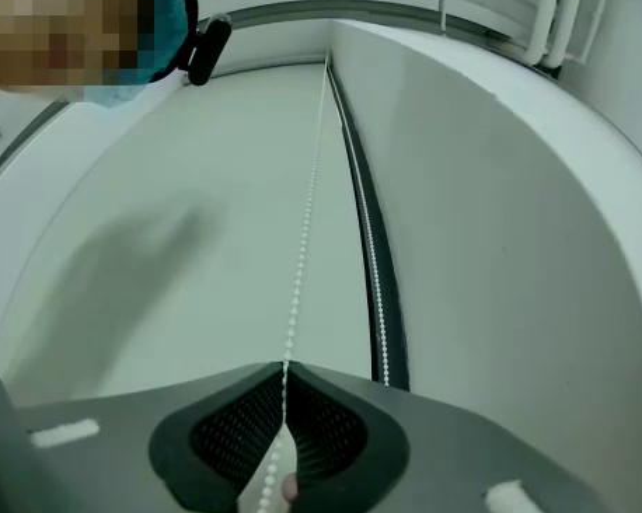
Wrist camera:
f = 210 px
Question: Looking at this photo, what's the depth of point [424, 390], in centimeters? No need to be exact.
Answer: That's 18 cm.

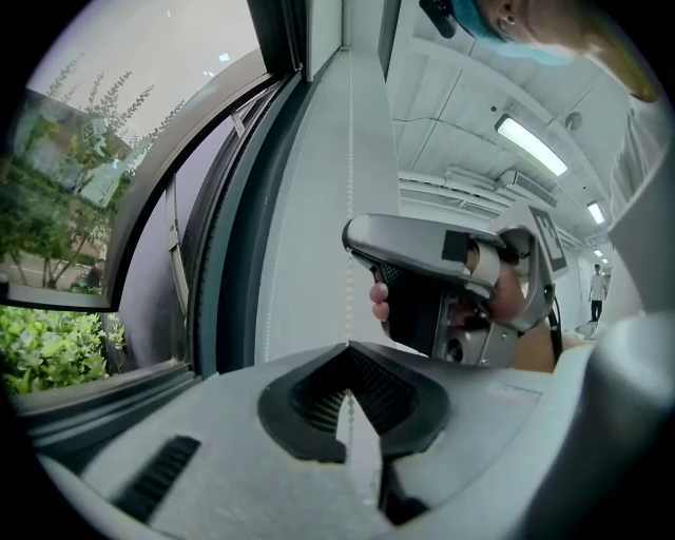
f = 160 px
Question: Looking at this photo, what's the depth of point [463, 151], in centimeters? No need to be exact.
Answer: That's 125 cm.

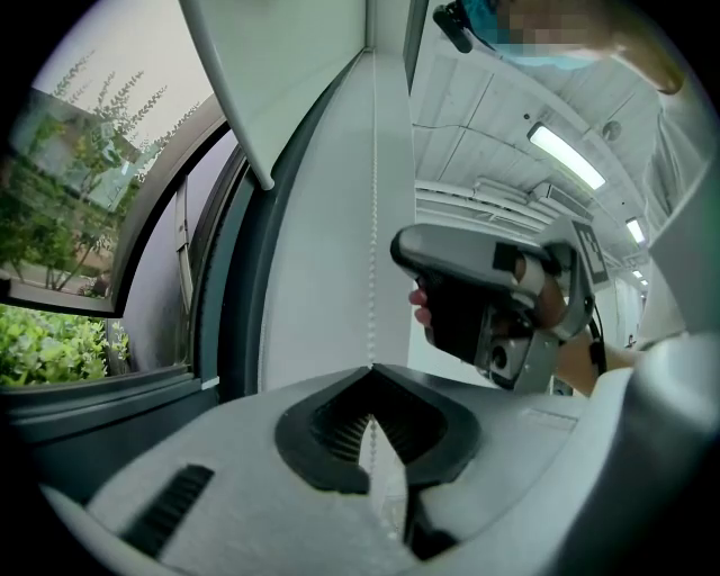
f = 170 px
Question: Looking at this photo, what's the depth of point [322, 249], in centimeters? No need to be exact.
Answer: That's 26 cm.

